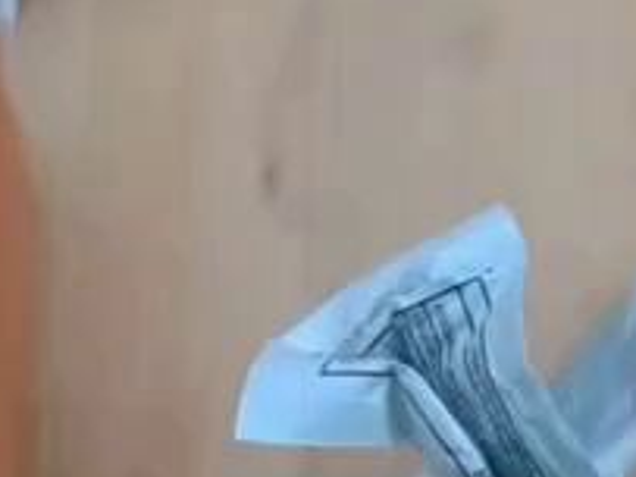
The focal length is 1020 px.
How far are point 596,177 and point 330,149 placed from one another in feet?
0.184

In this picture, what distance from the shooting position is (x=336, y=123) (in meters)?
0.219

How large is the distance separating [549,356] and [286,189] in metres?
0.064

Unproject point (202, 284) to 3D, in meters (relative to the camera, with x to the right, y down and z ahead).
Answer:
(-0.023, 0.010, 0.204)

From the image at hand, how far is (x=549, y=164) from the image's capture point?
0.212 meters

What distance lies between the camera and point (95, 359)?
0.650 ft

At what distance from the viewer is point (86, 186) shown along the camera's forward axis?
0.214m

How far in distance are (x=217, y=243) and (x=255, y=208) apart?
0.035 feet

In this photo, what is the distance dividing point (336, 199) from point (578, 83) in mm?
59

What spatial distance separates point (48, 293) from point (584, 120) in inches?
4.59

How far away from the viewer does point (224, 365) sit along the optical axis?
19.7 centimetres

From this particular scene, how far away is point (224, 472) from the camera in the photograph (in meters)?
0.188

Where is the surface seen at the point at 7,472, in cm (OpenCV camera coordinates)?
(-5.4, 4.1, 17.5)

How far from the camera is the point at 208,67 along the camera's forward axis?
8.85 inches

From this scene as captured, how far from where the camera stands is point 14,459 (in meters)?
0.180

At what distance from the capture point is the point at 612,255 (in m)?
0.202

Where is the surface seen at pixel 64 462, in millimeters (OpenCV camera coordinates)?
(-48, 42, 189)

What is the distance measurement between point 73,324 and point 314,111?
67mm
